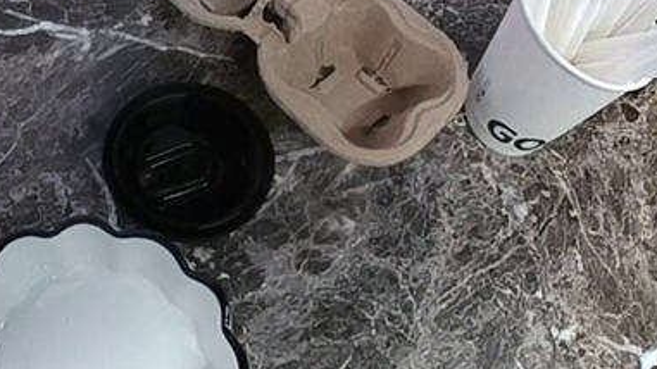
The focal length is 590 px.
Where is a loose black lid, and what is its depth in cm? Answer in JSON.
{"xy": [187, 159], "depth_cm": 31.9}
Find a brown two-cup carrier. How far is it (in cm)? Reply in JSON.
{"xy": [307, 26], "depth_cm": 32.9}
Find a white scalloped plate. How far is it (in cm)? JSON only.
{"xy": [83, 359], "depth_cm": 26.2}
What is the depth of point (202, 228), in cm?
28.7
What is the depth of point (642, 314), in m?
0.307
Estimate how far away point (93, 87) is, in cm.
34.4
